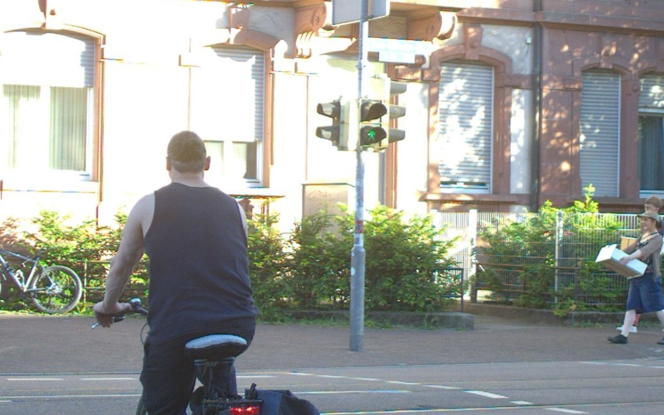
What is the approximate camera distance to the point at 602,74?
31.6 m

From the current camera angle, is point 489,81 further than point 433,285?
Yes

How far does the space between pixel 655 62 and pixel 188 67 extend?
823 centimetres

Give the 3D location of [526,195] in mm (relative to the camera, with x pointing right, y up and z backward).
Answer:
(3055, 196, -30853)

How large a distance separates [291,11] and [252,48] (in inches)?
31.3

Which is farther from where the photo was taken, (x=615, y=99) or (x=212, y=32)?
(x=615, y=99)

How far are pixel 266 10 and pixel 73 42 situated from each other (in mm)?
2972

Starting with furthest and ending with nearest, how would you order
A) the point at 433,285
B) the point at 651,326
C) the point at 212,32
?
the point at 212,32 → the point at 433,285 → the point at 651,326

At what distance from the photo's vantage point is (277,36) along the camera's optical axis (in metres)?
28.7

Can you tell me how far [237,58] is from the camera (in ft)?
94.1

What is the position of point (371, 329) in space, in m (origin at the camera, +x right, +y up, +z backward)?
(0.45, -1.39, -22.45)

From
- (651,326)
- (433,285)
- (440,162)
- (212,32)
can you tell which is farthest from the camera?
(440,162)

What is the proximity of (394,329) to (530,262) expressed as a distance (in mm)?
3230

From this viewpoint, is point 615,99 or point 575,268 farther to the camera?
point 615,99

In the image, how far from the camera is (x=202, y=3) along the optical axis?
2811 centimetres

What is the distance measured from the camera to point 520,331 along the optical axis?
83.2ft

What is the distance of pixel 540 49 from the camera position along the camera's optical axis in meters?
31.0

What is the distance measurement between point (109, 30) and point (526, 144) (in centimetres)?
724

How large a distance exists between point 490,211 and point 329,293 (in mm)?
5600

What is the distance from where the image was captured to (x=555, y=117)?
3100cm

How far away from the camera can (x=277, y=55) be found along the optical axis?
1139 inches

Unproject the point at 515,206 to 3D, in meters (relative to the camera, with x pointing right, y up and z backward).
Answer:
(2.87, 0.02, -30.83)

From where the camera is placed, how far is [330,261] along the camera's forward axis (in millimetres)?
25593
